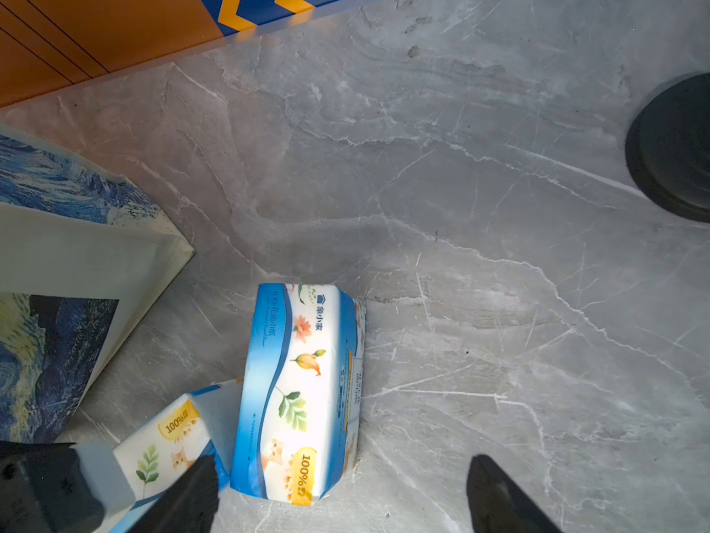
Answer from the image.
How far would the fingers have to move in a straight line to touch the tissue pack near (302, 380)?
It measures 12.6 cm.
